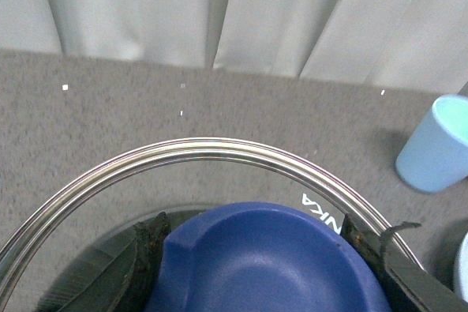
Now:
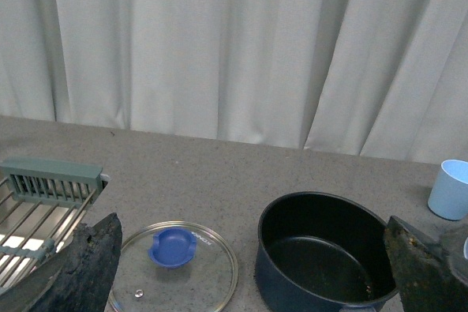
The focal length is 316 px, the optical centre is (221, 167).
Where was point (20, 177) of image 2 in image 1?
out of view
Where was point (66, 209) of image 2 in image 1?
out of view
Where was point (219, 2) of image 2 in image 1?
out of view
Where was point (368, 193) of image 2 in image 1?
[308, 149]
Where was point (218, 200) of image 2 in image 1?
[30, 191]
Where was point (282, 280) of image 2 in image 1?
out of view
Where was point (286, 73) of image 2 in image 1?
out of view
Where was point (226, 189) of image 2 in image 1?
[53, 162]
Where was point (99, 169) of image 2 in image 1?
out of view
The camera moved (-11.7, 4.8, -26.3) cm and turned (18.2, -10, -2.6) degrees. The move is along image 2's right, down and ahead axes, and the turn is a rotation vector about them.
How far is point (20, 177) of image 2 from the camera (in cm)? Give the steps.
In image 1: out of view, so can't triangulate
Depth by eye ~ 61.0 cm
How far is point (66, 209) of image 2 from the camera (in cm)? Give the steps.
In image 1: out of view, so can't triangulate
Depth by eye ~ 61.3 cm
